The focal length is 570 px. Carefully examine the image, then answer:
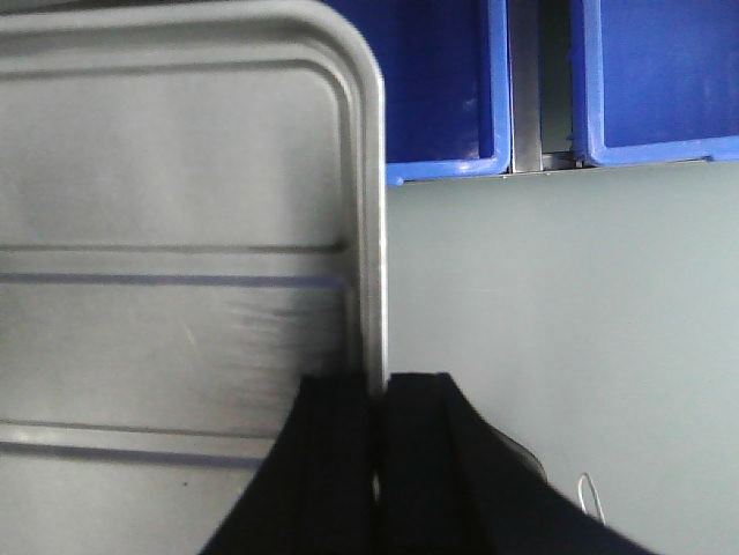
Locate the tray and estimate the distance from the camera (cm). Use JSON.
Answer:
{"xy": [173, 231], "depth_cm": 12.6}

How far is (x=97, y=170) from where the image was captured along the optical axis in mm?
126

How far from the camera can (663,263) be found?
909 millimetres

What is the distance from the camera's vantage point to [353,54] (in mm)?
115

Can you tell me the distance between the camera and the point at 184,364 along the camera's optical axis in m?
0.135

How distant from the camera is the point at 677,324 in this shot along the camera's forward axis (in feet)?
2.999

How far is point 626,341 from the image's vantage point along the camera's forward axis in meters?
0.917

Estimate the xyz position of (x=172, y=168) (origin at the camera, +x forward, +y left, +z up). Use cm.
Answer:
(12.3, 4.2, 2.0)

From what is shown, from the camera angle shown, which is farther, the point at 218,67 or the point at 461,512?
the point at 218,67

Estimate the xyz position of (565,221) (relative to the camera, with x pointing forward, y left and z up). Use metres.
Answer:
(0.906, -0.307, 0.060)

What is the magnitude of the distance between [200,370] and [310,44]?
7.7cm

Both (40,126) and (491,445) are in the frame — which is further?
(40,126)

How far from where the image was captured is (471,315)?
931mm

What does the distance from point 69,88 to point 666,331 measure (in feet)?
3.167

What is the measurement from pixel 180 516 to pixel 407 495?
0.089 m

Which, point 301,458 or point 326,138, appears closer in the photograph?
point 301,458

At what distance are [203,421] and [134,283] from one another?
37 mm

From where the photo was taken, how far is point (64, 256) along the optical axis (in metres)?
0.134
